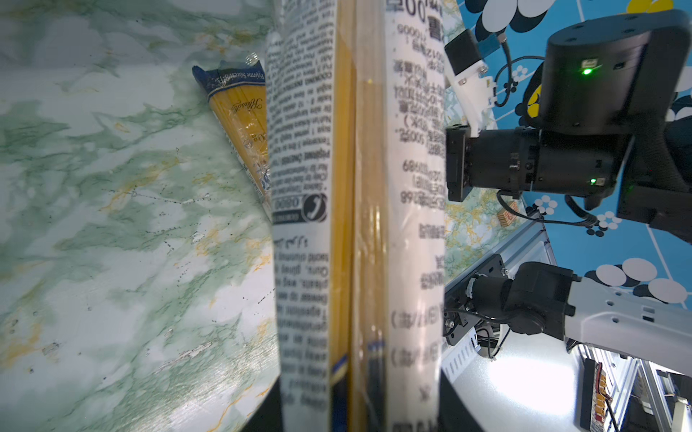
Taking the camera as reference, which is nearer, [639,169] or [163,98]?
[639,169]

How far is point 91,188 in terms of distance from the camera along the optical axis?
0.713ft

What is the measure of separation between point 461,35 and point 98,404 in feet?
1.416

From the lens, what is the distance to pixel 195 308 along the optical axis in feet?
0.789

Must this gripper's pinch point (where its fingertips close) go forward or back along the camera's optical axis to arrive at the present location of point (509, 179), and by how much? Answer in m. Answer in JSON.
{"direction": "forward", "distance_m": 0.129}

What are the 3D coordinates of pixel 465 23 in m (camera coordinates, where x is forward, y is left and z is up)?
(0.636, -0.272, 0.432)

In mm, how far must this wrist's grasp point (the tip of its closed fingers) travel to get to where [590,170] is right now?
216

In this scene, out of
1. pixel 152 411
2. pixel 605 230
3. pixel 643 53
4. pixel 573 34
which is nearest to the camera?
pixel 643 53

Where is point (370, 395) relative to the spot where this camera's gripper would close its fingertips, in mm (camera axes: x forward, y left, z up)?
(-43, -3, 12)

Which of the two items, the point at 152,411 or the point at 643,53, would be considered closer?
the point at 643,53

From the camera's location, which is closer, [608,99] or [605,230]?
[608,99]

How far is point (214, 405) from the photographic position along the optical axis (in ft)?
0.773

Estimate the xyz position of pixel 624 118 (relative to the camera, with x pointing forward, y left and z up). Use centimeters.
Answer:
(16.6, -18.1, 5.2)

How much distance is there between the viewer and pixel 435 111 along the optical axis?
6.5cm

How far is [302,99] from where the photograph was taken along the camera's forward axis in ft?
0.208

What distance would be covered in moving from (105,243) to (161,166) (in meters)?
0.079

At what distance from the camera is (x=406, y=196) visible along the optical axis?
5.8 centimetres

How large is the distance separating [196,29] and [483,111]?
0.334 metres

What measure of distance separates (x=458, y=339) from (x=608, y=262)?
1.385ft

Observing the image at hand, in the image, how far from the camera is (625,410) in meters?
0.656

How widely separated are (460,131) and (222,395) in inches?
13.04

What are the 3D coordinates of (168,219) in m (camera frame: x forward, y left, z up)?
(0.241, 0.193, -0.018)

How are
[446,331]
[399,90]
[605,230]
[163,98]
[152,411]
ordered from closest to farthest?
[399,90]
[152,411]
[163,98]
[446,331]
[605,230]

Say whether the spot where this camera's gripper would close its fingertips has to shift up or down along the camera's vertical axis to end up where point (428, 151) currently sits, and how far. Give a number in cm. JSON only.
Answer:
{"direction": "up", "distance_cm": 6.3}

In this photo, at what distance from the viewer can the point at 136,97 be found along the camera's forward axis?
0.799 ft

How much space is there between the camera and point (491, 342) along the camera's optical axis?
437 mm

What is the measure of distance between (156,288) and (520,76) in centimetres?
74.9
